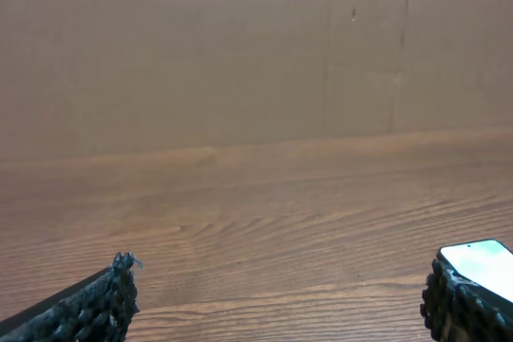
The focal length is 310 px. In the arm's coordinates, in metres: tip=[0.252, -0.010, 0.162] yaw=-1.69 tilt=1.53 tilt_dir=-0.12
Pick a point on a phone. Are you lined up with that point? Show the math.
Phone: pixel (506, 275)
Where the gripper would land if lowered straight down: below the image
Error right in the image ~ 0.222 m
Error up in the image ~ 0.151 m
Image right, in the arm's axes = (cos(yaw), sin(yaw)) = (cos(-1.69), sin(-1.69)) = (-0.119, -0.993)
Image up, in the arm's axes = (-sin(yaw), cos(yaw)) = (0.993, -0.119)
Move = error right * image right + error up * image up = 0.222 * (-0.119, -0.993) + 0.151 * (0.993, -0.119) = (0.124, -0.238) m
Target = tip + move = (0.252, -0.010) + (0.124, -0.238) = (0.376, -0.248) m
Distance to move = sqrt(0.124**2 + (-0.238)**2) = 0.268 m
Lined up (within 0.02 m)? 0.268 >= 0.02, so no
